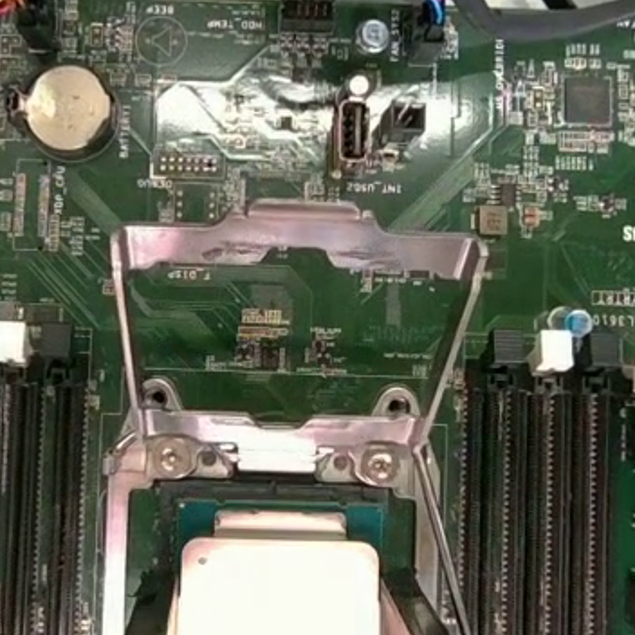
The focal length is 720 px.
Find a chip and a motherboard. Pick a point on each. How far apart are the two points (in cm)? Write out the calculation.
Chip: at (587, 92), depth: about 17.0 cm
Motherboard: at (610, 379), depth: about 15.6 cm
Difference in the image plane: about 6.7 cm
Depth difference = 17.0 - 15.6 = 1.4 cm
Total distance = sqrt(difference in the image plane^2 + depth difference^2) = sqrt(6.7^2 + 1.4^2) = 6.8 cm
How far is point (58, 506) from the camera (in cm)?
16.2
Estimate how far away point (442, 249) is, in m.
0.168
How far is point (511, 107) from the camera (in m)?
0.170
